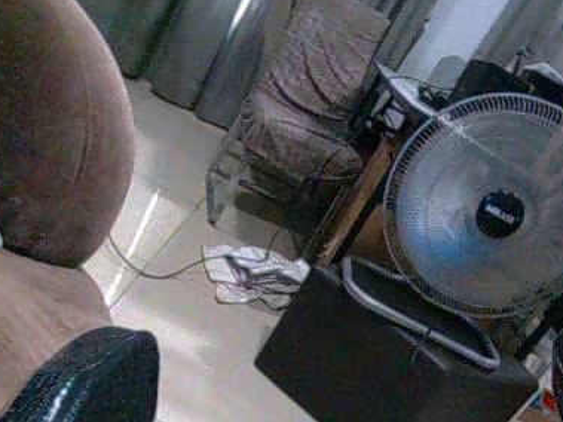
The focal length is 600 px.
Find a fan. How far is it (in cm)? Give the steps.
Pixel: (498, 184)
Endpoints: (428, 337), (549, 102)
Span in pixels = √((549 - 428)² + (337 - 102)²) = 264 px
Physical span ≈ 53.6 cm
Distance from the camera = focal length × physical span / span in pixels = 600 × 53.6 / 264 = 121.8 cm
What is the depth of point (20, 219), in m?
0.736
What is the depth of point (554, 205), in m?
1.242
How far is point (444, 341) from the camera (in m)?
1.317
